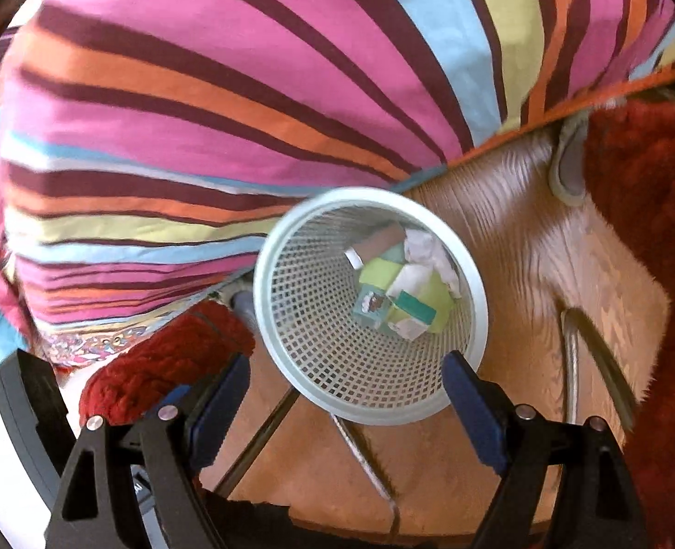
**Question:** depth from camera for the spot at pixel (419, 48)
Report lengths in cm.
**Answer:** 10.0 cm

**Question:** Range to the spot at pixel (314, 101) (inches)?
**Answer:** 4.8 in

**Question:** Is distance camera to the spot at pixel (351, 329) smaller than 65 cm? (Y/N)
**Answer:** Y

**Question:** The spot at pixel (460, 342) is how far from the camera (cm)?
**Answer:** 27.5 cm

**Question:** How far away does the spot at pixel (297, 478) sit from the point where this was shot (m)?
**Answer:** 0.767 m

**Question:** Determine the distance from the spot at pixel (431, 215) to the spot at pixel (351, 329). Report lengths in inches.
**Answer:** 10.1 in

